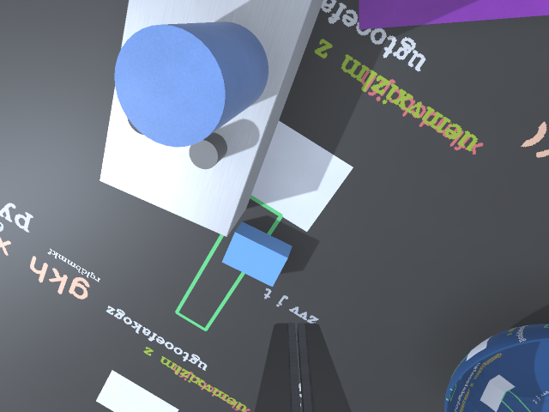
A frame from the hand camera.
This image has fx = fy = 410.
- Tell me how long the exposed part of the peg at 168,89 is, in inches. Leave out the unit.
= 2.7
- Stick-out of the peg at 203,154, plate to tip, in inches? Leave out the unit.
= 0.6
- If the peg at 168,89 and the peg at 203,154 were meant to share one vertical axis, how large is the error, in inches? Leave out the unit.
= 1.7
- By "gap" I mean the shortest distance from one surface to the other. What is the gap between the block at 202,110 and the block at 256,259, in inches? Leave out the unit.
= 0.4
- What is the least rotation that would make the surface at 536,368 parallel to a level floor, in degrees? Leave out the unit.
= 0
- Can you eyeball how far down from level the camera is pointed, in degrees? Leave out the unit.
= 62
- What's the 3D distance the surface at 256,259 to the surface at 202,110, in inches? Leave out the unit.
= 6.2
